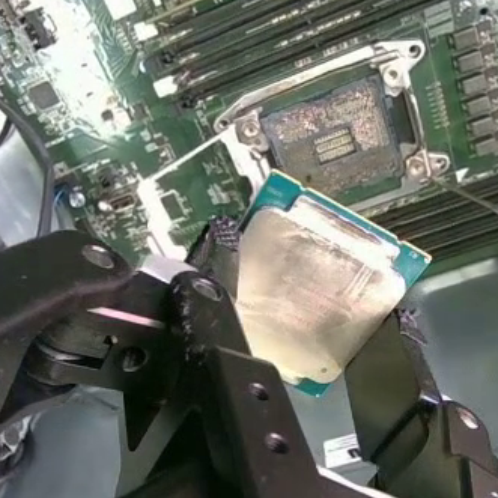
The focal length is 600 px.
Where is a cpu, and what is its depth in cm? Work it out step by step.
Location: (321, 297)
Opposite edges: (238, 249), (376, 328)
Span in the image = sqrt((376 - 238)**2 + (328 - 249)**2) = 159 px
Real span ~ 4.1 cm
Distance = focal length * real span / span in the image = 600 * 4.1 / 159 = 15.5 cm
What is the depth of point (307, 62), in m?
0.271
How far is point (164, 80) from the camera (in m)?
0.261
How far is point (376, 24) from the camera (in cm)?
26.1
